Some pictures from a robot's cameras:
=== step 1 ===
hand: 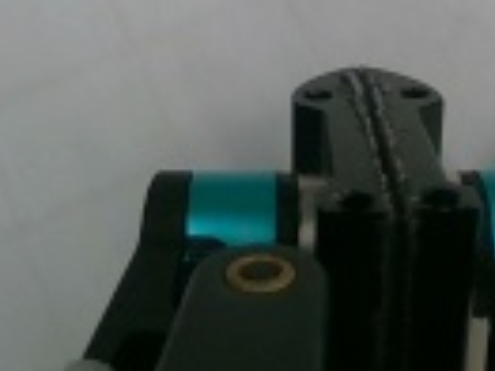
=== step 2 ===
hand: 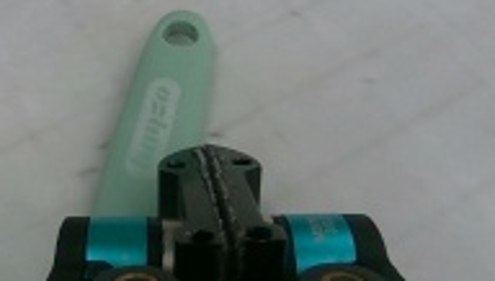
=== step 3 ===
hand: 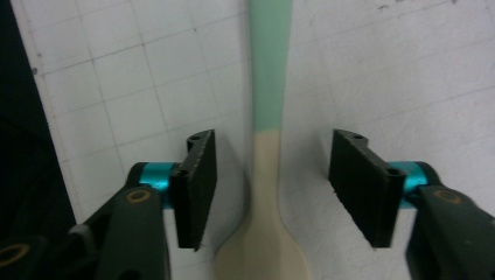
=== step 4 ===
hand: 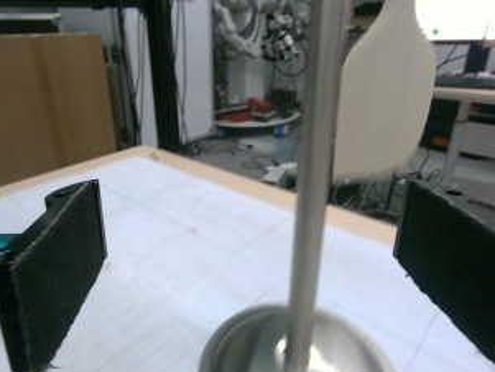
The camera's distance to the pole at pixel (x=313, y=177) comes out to 21.0 centimetres.
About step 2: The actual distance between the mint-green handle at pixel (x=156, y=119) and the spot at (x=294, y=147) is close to 3.3 centimetres.
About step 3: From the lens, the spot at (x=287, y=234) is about 10.7 centimetres away.
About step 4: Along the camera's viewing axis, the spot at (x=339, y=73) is 18.6 centimetres out.
